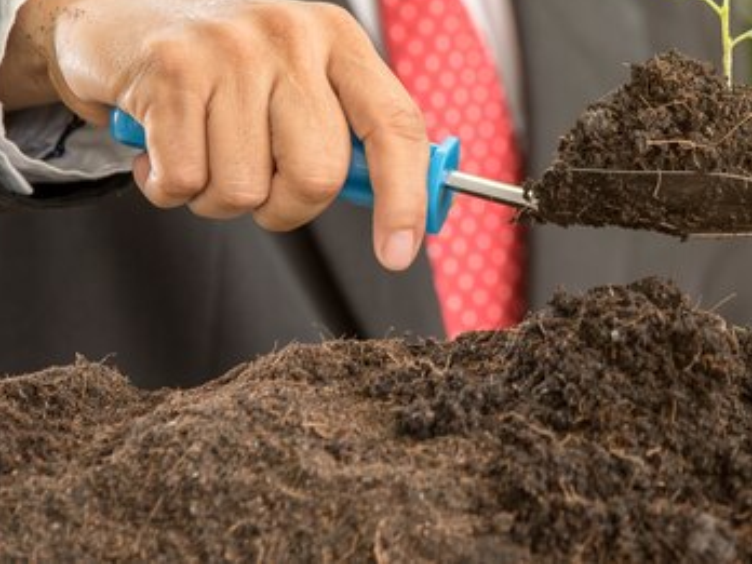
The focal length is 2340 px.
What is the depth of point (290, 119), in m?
0.770
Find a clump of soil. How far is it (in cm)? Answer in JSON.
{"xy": [712, 160], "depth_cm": 74.6}
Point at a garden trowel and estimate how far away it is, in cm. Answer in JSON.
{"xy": [655, 195], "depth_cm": 75.2}
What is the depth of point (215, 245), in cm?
112.8
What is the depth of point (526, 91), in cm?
121.4
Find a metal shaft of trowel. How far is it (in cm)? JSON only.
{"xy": [489, 189], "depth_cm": 78.5}
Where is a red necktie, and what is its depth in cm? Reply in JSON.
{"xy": [441, 78], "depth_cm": 117.6}
